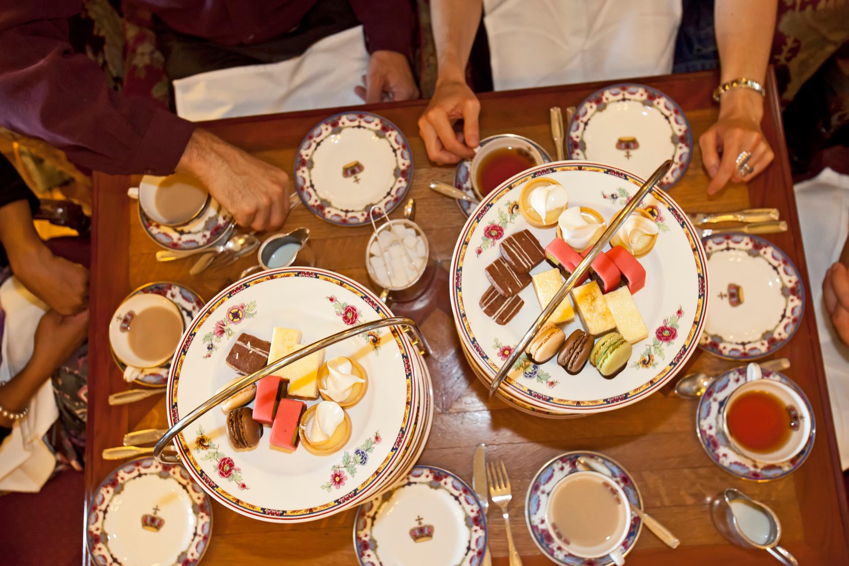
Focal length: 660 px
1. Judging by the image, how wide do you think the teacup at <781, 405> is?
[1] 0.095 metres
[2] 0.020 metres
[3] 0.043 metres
[1] 0.095 metres
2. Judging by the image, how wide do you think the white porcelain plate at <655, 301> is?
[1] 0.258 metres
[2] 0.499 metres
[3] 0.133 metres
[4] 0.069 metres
[1] 0.258 metres
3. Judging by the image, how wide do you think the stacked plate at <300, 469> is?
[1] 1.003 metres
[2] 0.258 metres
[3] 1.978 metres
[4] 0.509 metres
[2] 0.258 metres
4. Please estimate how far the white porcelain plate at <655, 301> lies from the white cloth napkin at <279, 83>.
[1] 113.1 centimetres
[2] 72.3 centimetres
[2] 72.3 centimetres
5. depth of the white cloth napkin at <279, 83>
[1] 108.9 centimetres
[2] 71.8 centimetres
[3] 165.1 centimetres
[1] 108.9 centimetres
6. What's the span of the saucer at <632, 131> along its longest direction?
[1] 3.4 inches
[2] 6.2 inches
[2] 6.2 inches
